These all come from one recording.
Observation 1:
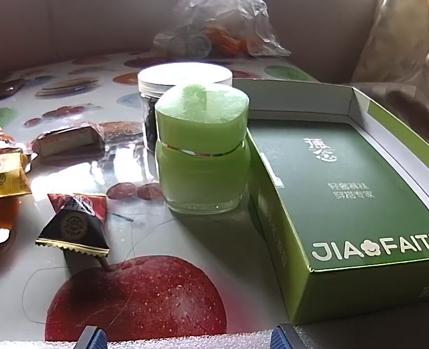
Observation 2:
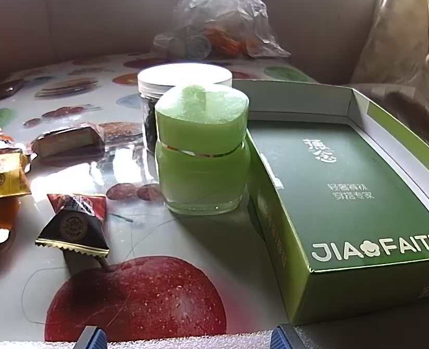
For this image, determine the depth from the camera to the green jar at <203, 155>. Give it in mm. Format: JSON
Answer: {"result_mm": 166}
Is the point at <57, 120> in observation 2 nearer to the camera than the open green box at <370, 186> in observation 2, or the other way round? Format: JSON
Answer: {"result": "open green box at <370, 186> in observation 2"}
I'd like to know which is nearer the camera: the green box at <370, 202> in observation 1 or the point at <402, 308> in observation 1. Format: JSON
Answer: {"result": "point at <402, 308> in observation 1"}
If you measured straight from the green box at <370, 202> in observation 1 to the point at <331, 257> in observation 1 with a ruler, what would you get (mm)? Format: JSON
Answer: {"result_mm": 67}
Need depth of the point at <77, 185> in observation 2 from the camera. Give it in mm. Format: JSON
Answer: {"result_mm": 213}
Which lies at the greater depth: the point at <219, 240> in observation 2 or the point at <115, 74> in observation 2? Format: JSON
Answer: {"result": "point at <115, 74> in observation 2"}
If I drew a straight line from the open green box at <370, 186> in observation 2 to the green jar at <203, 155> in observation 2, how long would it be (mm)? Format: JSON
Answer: {"result_mm": 134}
